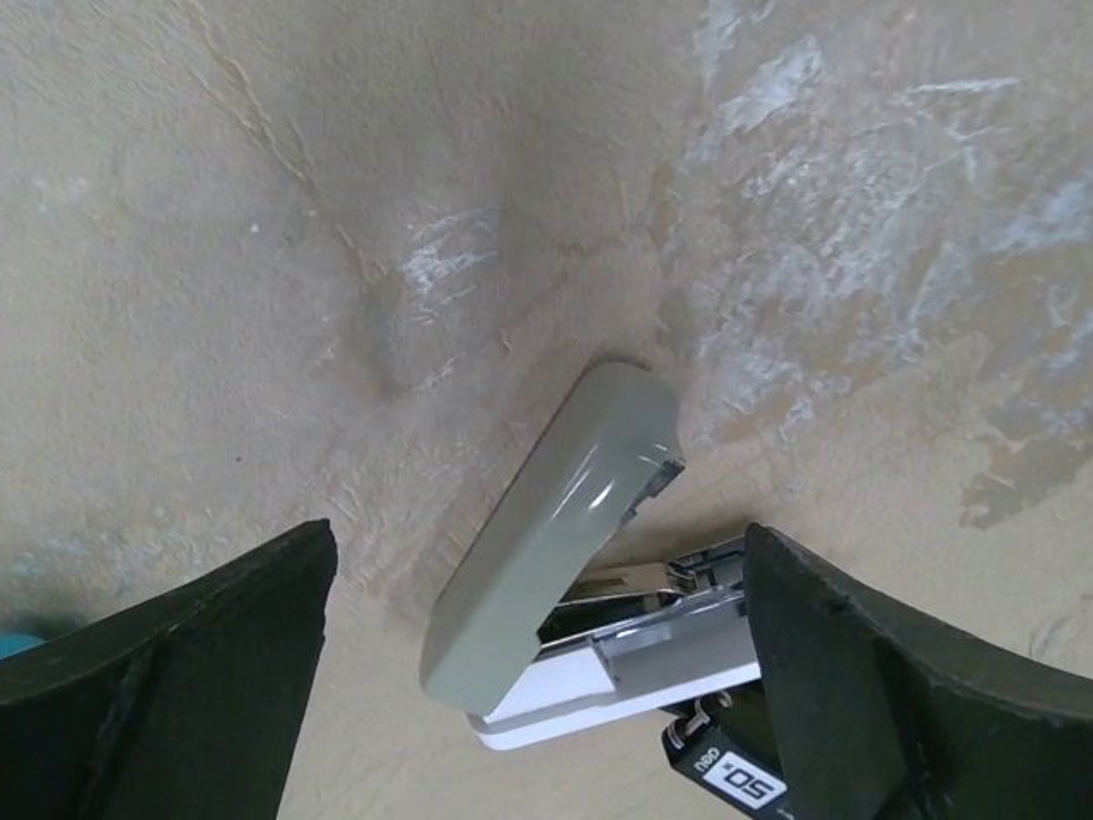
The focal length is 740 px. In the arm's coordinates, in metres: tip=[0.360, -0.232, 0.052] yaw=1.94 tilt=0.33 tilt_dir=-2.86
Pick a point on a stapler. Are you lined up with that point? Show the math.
Stapler: at (569, 648)
Where the gripper would land: (539, 475)
Error right in the picture ≈ 0.007 m
Error up in the picture ≈ -0.050 m
Picture right, in the arm's axes = (cos(yaw), sin(yaw)) = (cos(1.94), sin(1.94)) = (-0.361, 0.933)
Picture up, in the arm's axes = (-sin(yaw), cos(yaw)) = (-0.933, -0.361)
Move = error right × picture right + error up × picture up = 0.007 × (-0.361, 0.933) + (-0.050) × (-0.933, -0.361) = (0.044, 0.025) m
Goal = tip + move = (0.360, -0.232) + (0.044, 0.025) = (0.404, -0.207) m
Distance to move = √(0.044² + 0.025²) = 0.051 m
Lined up (within 0.02 m)? 0.051 ≥ 0.02, so no
